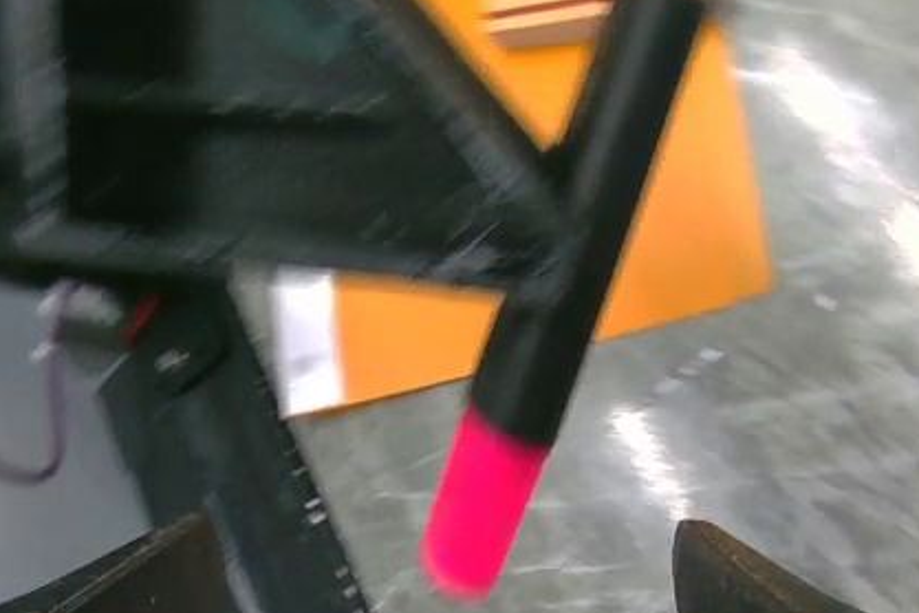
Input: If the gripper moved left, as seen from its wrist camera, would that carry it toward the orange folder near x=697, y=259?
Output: No
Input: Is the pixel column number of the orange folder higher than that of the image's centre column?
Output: Yes
